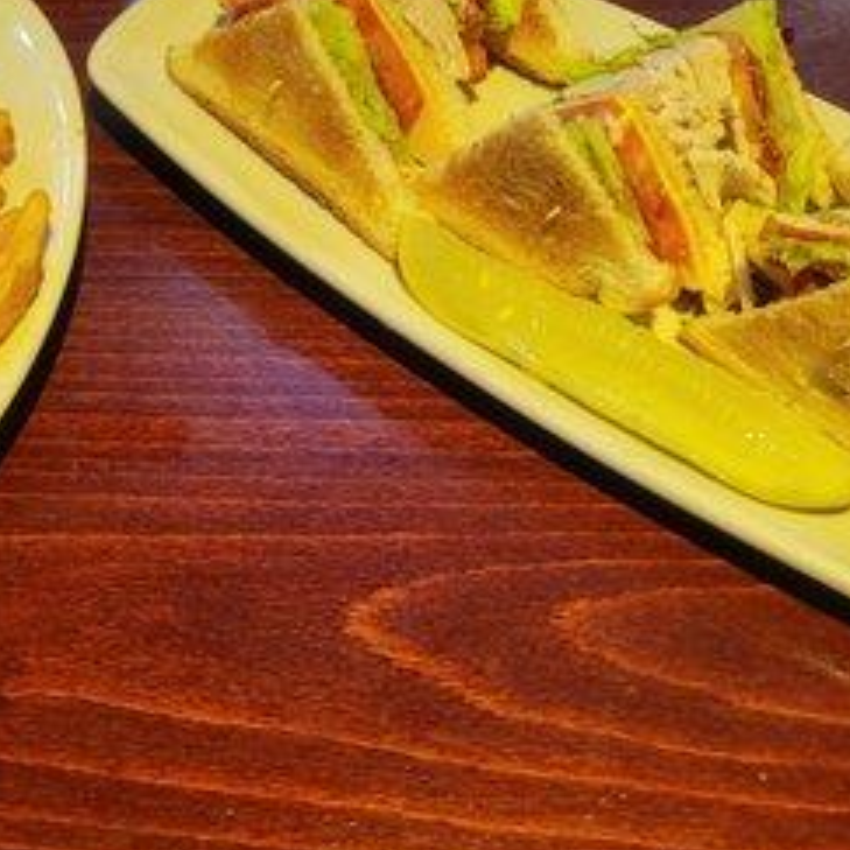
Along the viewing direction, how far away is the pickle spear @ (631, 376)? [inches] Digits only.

15.6

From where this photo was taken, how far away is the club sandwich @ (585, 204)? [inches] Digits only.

16.3

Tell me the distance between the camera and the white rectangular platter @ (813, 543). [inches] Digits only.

14.8

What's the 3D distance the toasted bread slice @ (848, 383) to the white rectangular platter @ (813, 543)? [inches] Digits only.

1.4

